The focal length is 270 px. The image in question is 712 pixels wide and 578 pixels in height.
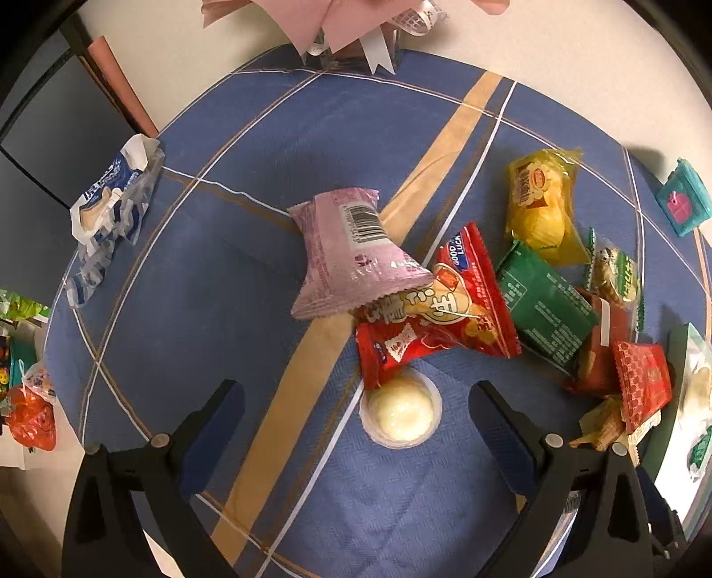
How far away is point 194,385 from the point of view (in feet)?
0.534

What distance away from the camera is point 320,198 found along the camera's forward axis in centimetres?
15.7

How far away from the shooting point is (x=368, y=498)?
133 millimetres

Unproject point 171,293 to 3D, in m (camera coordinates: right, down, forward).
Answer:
(-0.148, -0.009, 0.186)

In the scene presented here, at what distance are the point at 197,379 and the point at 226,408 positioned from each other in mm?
101

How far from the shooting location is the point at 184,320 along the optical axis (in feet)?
0.583

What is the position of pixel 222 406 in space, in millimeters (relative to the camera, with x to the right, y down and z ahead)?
(-47, 36, 84)

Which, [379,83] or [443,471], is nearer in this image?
[443,471]

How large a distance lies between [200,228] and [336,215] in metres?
0.140

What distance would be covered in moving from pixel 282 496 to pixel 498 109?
0.408 metres

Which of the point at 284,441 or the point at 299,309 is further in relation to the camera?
the point at 284,441

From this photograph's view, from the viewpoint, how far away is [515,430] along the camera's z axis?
69 mm

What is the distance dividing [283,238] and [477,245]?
130 mm

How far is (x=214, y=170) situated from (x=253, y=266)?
13.4 centimetres

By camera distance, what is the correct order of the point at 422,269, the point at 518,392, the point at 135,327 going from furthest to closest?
the point at 135,327, the point at 518,392, the point at 422,269

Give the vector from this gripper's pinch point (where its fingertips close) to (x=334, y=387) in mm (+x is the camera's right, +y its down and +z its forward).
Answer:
(-11, 13, 24)

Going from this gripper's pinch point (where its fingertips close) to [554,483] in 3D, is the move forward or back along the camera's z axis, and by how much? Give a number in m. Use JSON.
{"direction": "back", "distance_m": 0.086}

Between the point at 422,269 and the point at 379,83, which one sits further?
the point at 379,83

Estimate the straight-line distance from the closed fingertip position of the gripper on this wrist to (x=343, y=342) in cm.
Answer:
3.4

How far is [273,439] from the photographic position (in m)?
0.148

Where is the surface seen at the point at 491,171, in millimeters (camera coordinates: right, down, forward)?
(116, -113, 190)

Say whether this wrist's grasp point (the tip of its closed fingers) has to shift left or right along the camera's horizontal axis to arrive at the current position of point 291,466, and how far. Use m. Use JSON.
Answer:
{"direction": "left", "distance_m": 0.038}

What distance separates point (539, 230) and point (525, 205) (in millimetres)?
19

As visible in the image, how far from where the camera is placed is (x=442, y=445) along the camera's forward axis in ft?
0.453

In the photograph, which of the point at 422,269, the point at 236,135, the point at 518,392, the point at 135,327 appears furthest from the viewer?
the point at 236,135

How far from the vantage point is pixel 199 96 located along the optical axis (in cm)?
30.0

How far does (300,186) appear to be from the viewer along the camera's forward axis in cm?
20.1
